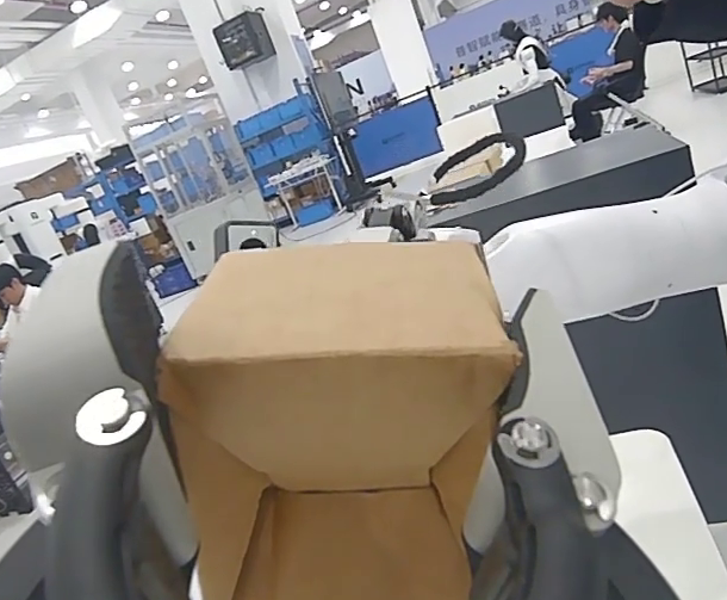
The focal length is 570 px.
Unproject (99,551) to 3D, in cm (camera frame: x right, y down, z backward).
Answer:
(-3.4, 3.3, -7.2)

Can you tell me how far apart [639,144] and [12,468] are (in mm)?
2943

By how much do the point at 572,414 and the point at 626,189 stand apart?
3.634ft

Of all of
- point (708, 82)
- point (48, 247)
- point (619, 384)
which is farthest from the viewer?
point (708, 82)

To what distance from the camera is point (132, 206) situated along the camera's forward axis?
5.914m

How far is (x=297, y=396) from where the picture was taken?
11.5cm

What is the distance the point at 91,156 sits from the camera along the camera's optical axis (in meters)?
6.345

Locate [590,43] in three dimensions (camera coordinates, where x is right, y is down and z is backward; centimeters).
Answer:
(180.3, -203.5, -454.5)

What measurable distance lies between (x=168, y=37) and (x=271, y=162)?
111.34 inches

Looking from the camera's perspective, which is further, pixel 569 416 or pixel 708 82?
pixel 708 82

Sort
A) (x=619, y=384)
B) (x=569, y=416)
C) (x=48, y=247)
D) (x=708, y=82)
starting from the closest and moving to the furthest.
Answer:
(x=569, y=416), (x=619, y=384), (x=48, y=247), (x=708, y=82)

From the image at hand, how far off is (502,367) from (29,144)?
7.670 meters

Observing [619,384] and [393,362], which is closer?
[393,362]

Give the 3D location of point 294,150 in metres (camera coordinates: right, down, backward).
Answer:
(-0.611, -1.334, -5.070)

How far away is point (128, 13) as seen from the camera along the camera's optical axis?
20.957 ft

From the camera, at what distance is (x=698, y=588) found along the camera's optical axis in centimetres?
51.6

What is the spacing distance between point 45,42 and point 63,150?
134.8 cm

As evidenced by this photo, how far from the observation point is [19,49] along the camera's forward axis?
647.9 cm

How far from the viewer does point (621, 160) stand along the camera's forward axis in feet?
3.661

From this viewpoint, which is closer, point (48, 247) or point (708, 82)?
point (48, 247)

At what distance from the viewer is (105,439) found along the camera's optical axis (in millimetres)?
84

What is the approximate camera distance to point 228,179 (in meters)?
5.191

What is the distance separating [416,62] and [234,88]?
2.488 metres
